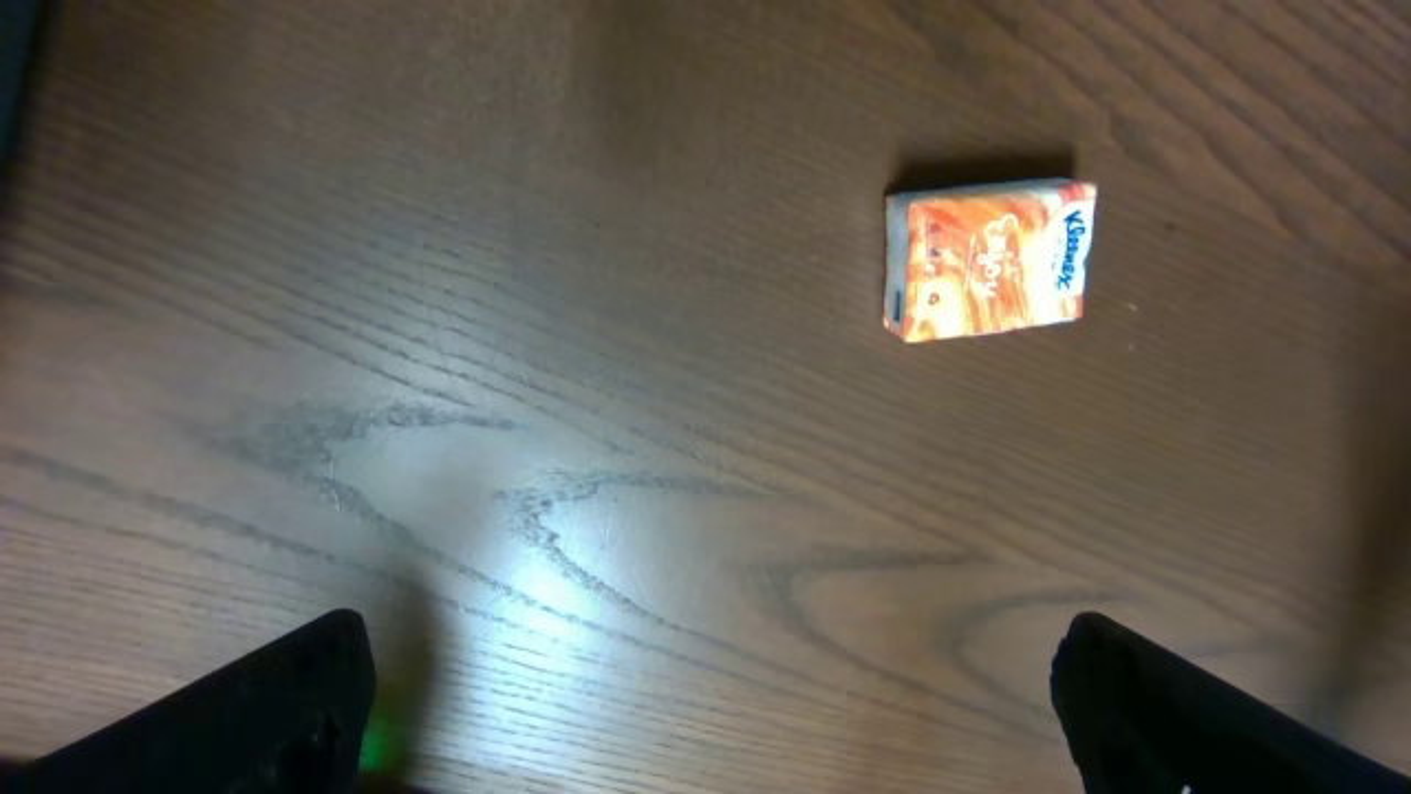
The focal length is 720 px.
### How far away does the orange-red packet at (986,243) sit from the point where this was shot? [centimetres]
25.8cm

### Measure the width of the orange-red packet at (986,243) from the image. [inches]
2.1in

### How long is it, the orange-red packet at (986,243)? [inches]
3.0in

